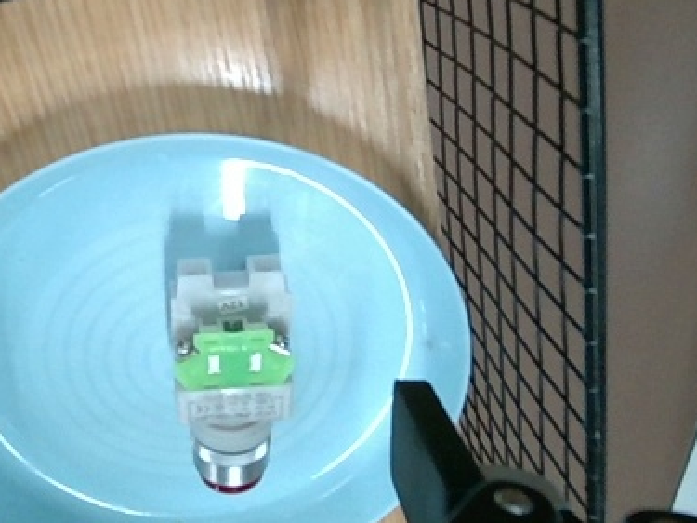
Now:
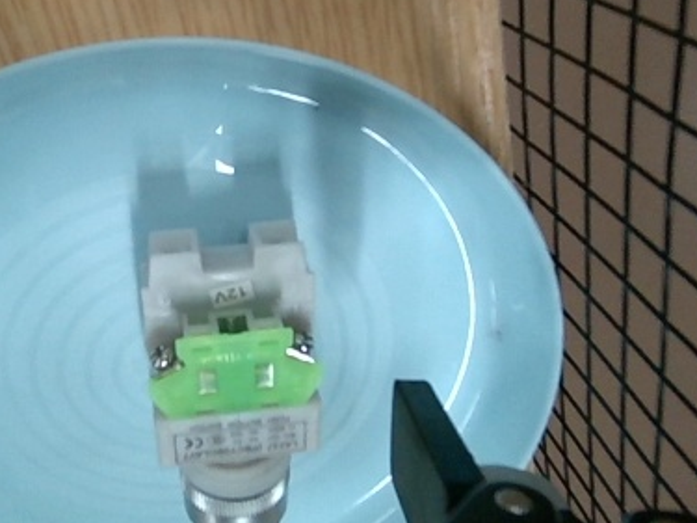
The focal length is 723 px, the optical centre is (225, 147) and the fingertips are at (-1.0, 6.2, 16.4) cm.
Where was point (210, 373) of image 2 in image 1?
[216, 359]
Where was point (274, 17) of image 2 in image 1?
[269, 114]
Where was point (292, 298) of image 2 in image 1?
[275, 310]
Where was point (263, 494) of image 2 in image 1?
[250, 450]
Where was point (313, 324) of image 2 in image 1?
[289, 328]
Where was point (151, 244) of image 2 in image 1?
[178, 268]
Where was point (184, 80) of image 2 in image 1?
[207, 157]
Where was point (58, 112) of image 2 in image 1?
[118, 176]
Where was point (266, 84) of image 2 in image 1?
[263, 162]
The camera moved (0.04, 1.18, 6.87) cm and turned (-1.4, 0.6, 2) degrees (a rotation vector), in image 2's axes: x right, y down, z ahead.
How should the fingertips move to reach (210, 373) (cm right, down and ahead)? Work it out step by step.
In image 1: (216, 359)
Lens distortion: small
Corrected for the turn = (216, 359) rotated by (1.4, -0.6, -2) degrees = (216, 340)
Disparity in y = 340 - 373 = -33 px
Pixels from centre = 340 - 147 = 193 px
Depth = (focal length · move down - pixels from centre · move ahead) / disparity = (723 · 1.18 - 193 · 6.87) / (-33) = (853.14 - 1325.91) / (-33) = -472.77 / (-33) = 14.3 cm
Right of the camera = (x - centre x) · depth / focal length = (210 - 225) · 14.3 / 723 = -0.3 cm
Down from the camera = (y - centre y) · depth / focal length = (373 - 147) · 14.3 / 723 = 4.5 cm
Offset = (right, down, depth) - fingertips = (-0.3, 4.5, 14.3) - (-1.0, 6.2, 16.4) = (0.7, -1.7, -2.1) cm
Between the fingers? no
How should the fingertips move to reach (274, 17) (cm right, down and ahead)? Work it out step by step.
In image 1: (269, 114)
Lens distortion: small
Corrected for the turn = (269, 114) rotated by (1.4, -0.6, -2) degrees = (260, 95)
Disparity in y = 95 - 17 = 78 px
Pixels from centre = 95 - 147 = -52 px
Depth = (focal length · move down - pixels from centre · move ahead) / disparity = (723 · 1.18 - (-52) · 6.87) / 78 = (853.14 - (-357.24)) / 78 = 1210.38 / 78 = 15.5 cm
Right of the camera = (x - centre x) · depth / focal length = (274 - 225) · 15.5 / 723 = 1.1 cm
Down from the camera = (y - centre y) · depth / focal length = (17 - 147) · 15.5 / 723 = -2.8 cm
Offset = (right, down, depth) - fingertips = (1.1, -2.8, 15.5) - (-1.0, 6.2, 16.4) = (2.1, -9.0, -0.9) cm
Between the fingers? no
